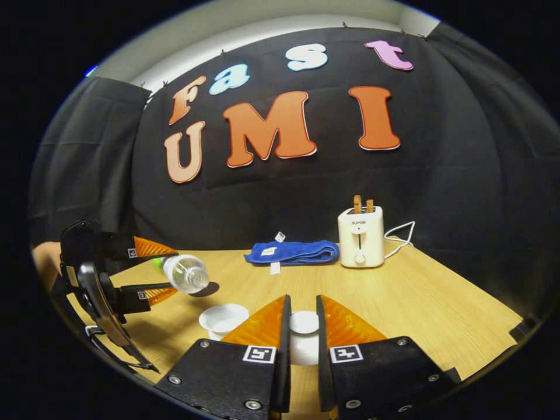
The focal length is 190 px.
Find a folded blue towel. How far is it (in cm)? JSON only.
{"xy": [290, 252], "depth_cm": 59.9}
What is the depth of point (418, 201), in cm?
57.3
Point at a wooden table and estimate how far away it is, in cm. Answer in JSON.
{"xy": [422, 303], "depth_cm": 24.6}
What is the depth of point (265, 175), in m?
0.69
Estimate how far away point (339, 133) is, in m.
0.59
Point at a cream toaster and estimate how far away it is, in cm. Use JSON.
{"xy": [360, 236], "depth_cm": 44.2}
